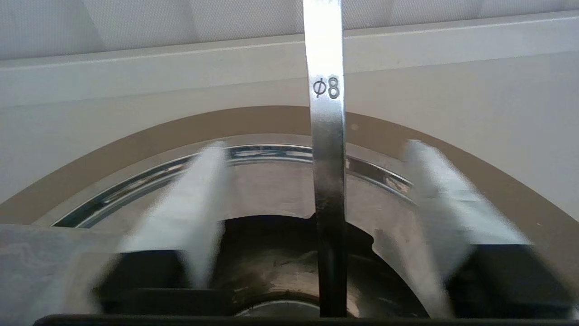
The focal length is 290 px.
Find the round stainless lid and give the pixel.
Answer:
(272, 190)

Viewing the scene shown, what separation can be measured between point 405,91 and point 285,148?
0.114 metres

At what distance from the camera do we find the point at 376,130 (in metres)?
0.206

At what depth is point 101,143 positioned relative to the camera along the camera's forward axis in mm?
210

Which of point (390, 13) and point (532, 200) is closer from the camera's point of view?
point (532, 200)

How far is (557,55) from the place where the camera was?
0.855ft

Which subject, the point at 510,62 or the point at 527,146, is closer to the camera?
the point at 527,146

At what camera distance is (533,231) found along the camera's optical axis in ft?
0.489

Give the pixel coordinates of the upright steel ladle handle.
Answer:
(327, 135)

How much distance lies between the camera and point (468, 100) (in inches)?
8.92

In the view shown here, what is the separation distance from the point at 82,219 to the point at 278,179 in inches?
4.40

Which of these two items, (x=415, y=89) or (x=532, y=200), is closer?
(x=532, y=200)

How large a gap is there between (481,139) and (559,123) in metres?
0.061

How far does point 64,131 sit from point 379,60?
0.846ft

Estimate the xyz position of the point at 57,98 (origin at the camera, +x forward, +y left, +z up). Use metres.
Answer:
(0.248, 0.199, 0.058)

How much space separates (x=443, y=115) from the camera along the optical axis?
0.216 metres

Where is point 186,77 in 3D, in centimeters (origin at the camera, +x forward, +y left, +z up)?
(24.6, 8.7, 7.5)

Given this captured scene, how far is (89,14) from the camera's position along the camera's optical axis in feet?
0.745

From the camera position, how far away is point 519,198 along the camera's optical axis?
0.164 m
